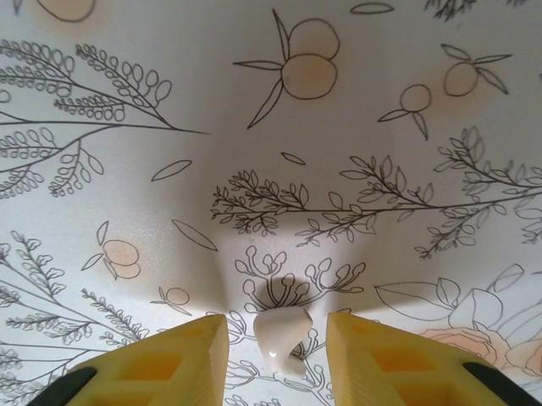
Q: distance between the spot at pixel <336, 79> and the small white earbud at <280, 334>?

~7.0 cm.

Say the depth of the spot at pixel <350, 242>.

~8.6 cm.

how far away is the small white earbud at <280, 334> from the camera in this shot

~9.5 cm.

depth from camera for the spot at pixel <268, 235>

~8.5 cm.

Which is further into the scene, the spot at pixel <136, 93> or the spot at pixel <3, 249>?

The spot at pixel <3, 249>.

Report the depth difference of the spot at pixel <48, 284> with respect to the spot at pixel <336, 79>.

~2.8 cm.

